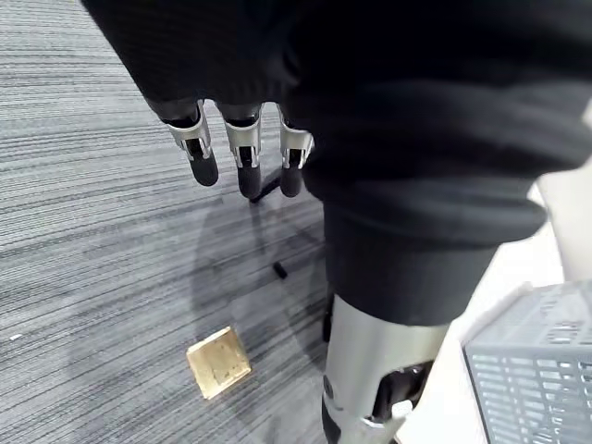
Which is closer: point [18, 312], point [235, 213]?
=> point [18, 312]
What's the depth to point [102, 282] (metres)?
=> 0.496
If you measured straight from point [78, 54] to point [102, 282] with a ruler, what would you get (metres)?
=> 0.439
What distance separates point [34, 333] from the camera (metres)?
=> 0.442
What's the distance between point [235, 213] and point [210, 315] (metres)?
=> 0.228
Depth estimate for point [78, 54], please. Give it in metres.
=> 0.536
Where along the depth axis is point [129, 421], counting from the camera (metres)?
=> 0.478
